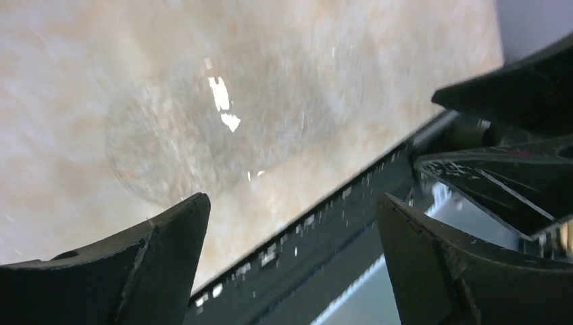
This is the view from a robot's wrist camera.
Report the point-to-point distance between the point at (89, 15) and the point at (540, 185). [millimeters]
About 330 millimeters.
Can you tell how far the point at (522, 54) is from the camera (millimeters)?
About 604 millimeters.
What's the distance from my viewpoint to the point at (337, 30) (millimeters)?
About 347 millimeters.
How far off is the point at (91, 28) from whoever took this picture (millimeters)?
About 223 millimeters.
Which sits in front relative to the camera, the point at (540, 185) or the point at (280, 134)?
The point at (540, 185).
